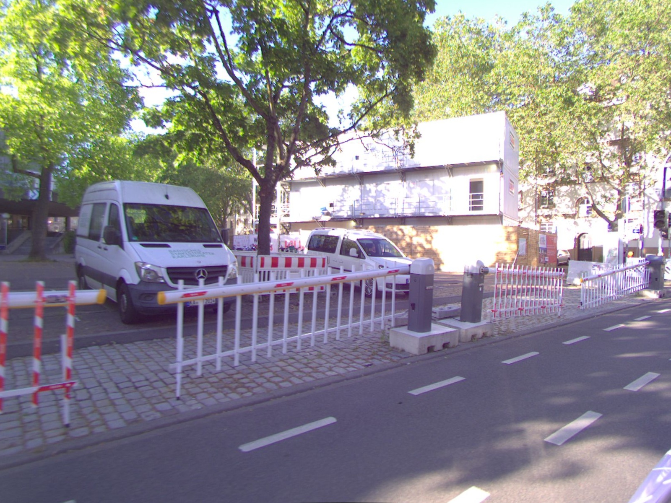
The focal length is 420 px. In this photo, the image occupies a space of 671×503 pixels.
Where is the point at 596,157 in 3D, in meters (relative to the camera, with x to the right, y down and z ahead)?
(21.60, -7.48, 33.78)

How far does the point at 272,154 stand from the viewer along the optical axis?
11465 millimetres

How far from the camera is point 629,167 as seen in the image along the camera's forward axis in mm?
32180

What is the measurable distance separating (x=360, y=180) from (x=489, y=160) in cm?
825

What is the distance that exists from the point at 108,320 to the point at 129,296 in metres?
0.78

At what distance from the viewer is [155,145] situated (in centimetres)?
1012

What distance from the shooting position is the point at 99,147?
2093 cm

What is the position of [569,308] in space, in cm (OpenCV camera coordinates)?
(616, 143, 1079)

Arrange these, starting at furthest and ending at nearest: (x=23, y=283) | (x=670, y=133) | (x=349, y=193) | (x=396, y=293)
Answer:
(x=670, y=133) > (x=349, y=193) > (x=23, y=283) > (x=396, y=293)

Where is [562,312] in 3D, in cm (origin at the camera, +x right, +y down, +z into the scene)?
(542, 140, 982)

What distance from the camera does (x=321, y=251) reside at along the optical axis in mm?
13444

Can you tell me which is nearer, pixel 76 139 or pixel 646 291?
pixel 646 291

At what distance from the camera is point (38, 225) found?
67.1ft

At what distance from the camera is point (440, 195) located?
24.8 meters

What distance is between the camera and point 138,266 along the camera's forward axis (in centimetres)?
693

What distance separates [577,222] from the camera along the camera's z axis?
39544 mm

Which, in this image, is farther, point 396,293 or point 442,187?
point 442,187

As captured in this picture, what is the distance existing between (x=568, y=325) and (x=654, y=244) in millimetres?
34440

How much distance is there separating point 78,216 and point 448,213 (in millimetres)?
18474

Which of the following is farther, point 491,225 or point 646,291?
point 491,225

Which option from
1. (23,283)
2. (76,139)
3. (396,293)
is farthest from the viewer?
(76,139)

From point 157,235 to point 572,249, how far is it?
41.6 metres

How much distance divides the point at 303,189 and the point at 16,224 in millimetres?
30689
